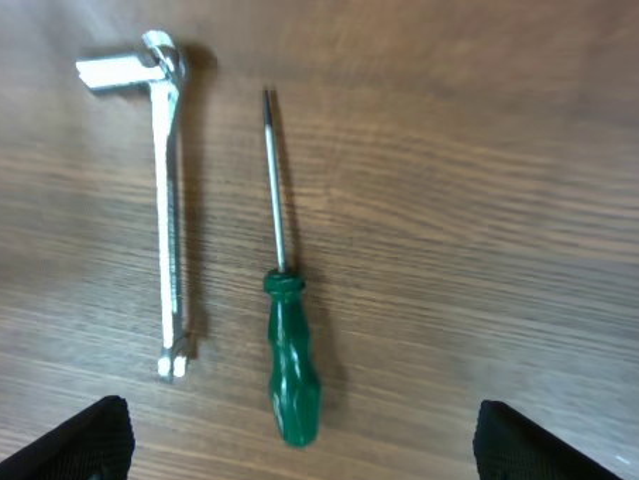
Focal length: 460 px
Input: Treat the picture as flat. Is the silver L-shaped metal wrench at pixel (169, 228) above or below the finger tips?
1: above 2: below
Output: 1
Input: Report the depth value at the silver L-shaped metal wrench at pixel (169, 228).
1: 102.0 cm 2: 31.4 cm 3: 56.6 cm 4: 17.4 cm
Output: 4
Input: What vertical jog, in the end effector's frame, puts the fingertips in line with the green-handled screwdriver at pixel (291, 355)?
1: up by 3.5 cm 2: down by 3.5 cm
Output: 2
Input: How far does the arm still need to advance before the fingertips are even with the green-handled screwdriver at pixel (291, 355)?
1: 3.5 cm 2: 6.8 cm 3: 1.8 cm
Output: 2
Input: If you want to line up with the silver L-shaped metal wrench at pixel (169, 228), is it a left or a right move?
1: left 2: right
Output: 1
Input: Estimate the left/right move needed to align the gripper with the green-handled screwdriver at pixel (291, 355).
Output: Left by 0.5 cm.
